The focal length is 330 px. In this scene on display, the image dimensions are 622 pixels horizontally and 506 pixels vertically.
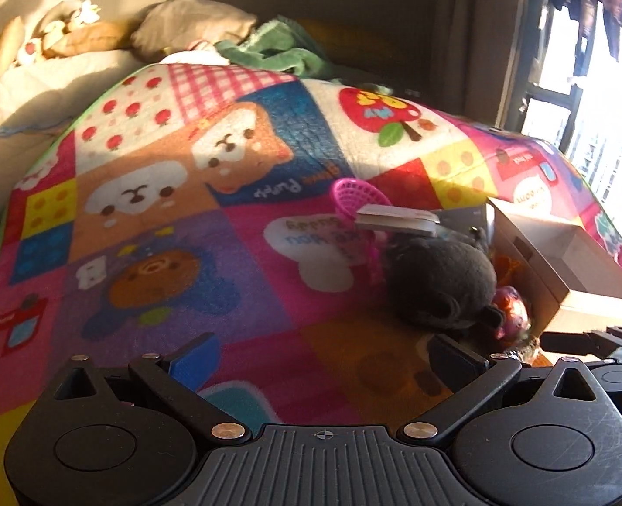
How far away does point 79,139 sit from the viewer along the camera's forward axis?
42.9cm

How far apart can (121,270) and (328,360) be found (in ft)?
0.666

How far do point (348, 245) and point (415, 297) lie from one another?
0.136m

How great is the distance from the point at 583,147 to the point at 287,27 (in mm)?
2560

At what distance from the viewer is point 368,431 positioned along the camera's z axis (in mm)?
60

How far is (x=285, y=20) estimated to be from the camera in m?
0.796

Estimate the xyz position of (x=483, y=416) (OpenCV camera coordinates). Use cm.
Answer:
(3.9, 3.7, 6.0)

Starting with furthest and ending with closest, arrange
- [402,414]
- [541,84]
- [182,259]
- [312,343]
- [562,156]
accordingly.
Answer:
[541,84] > [562,156] > [182,259] > [312,343] > [402,414]

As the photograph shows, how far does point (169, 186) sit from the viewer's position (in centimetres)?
42.0

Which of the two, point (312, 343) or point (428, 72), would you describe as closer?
point (312, 343)

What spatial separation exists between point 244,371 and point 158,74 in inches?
20.94

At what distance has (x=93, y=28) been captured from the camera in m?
0.772

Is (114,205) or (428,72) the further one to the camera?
(428,72)

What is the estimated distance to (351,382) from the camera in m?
0.197

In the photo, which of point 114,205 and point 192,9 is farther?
point 192,9

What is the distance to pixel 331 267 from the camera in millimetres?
305

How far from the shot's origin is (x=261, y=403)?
172 millimetres

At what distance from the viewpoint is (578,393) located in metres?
0.064

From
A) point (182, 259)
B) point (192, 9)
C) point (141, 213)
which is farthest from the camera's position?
point (192, 9)

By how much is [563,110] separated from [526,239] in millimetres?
2887

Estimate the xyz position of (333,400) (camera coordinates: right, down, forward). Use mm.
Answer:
(13, 89, 184)

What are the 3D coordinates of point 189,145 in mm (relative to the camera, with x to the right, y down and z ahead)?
(-182, -161, 447)

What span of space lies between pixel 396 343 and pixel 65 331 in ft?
0.860
